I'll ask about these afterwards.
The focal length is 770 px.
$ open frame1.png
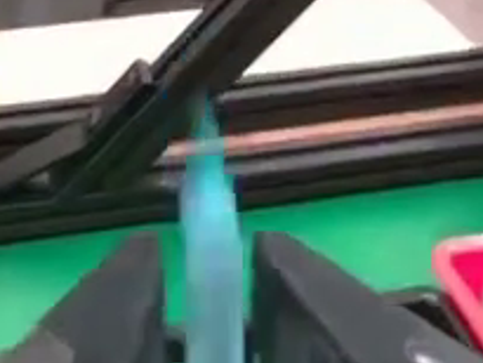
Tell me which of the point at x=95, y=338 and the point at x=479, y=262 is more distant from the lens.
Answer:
the point at x=479, y=262
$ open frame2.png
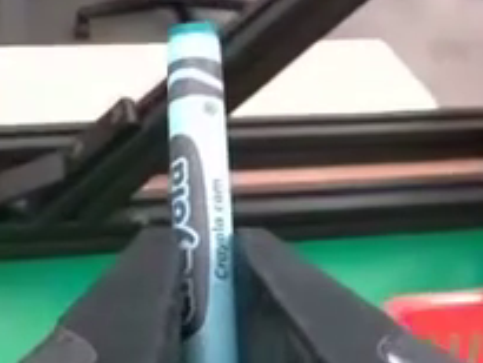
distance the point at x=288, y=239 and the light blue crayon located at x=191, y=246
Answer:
approximately 235 mm
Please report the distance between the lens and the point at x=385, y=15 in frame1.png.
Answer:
approximately 456 mm
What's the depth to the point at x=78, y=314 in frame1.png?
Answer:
approximately 77 mm
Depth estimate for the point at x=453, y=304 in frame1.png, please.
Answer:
approximately 195 mm
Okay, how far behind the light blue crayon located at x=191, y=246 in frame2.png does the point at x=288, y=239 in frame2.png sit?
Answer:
approximately 233 mm
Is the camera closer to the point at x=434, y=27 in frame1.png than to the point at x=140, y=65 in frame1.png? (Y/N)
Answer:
N
